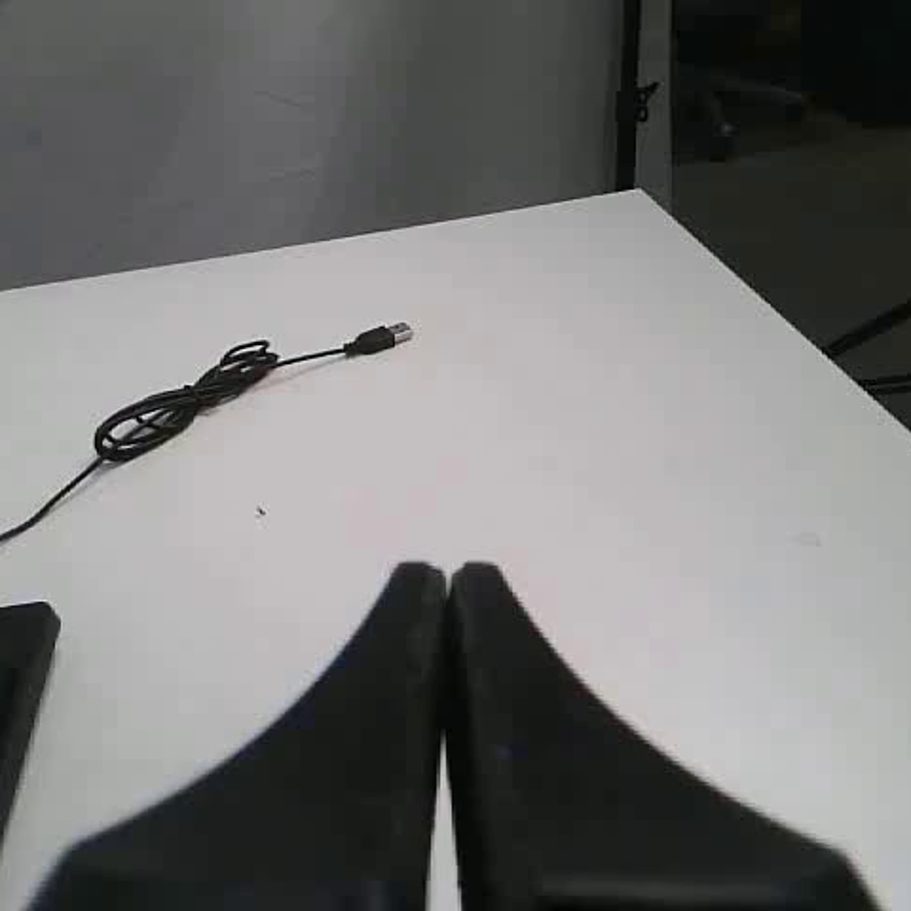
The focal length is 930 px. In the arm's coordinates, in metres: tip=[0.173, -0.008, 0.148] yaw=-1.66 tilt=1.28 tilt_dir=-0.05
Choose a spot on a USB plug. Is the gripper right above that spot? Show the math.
USB plug: pixel (384, 340)
Where the gripper would land: below the image
Gap right in the image ≈ -0.045 m
Gap up in the image ≈ 0.365 m
Image right, in the arm's axes = (cos(yaw), sin(yaw)) = (cos(-1.66), sin(-1.66)) = (-0.089, -0.996)
Image up, in the arm's axes = (-sin(yaw), cos(yaw)) = (0.996, -0.089)
Move = gap right × image right + gap up × image up = -0.045 × (-0.089, -0.996) + 0.365 × (0.996, -0.089) = (0.368, 0.012) m
New position = tip + move = (0.173, -0.008) + (0.368, 0.012) = (0.541, 0.004) m
Length of the move = √(0.368² + 0.012²) = 0.368 m
Lined up (within 0.02 m)? 0.368 ≥ 0.02, so no
